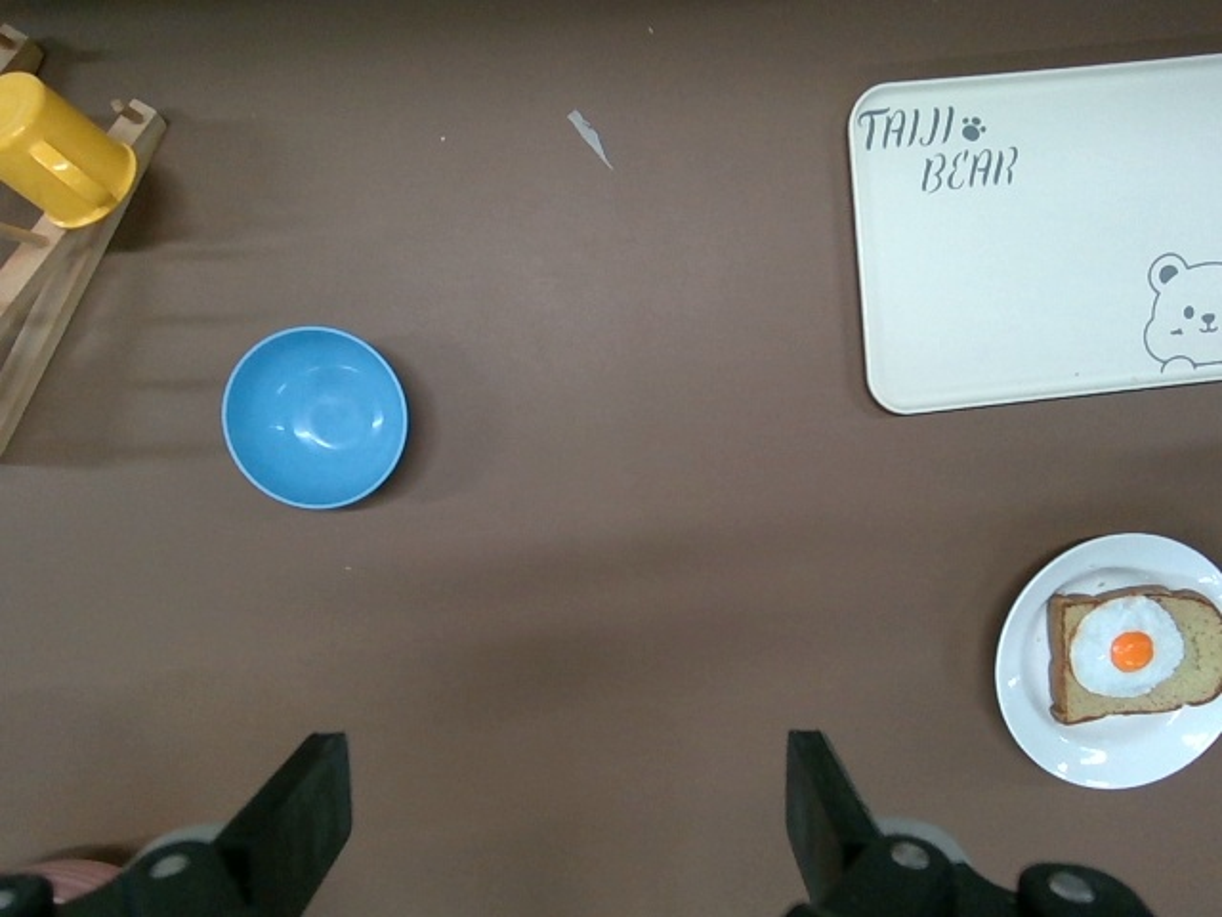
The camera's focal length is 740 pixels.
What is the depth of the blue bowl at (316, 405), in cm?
52.9
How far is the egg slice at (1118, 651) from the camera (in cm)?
61.1
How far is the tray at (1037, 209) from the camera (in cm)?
60.2
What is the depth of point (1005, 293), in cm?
61.0
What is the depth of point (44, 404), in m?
0.578
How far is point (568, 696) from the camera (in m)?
0.621
